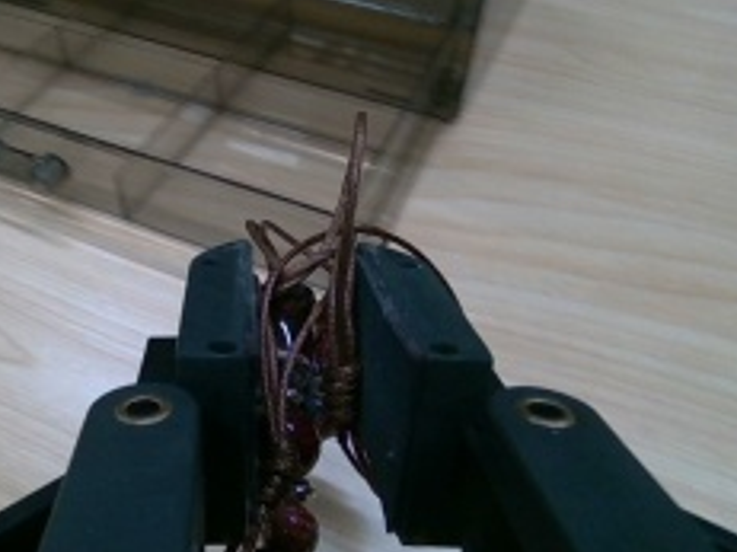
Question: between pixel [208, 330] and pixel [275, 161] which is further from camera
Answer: pixel [275, 161]

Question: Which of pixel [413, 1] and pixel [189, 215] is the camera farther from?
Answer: pixel [413, 1]

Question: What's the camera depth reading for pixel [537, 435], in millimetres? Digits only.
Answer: 71

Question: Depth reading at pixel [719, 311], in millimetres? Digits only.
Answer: 218

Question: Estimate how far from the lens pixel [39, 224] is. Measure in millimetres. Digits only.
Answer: 211

